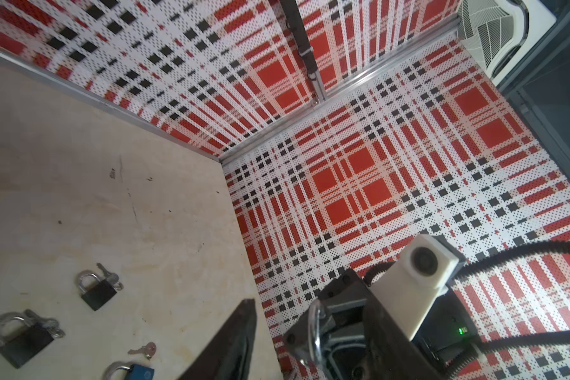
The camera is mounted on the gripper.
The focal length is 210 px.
[request] whats the distance to the small key seen at <145, 350> from the gripper fingers
Use mm.
[reply] 414 millimetres
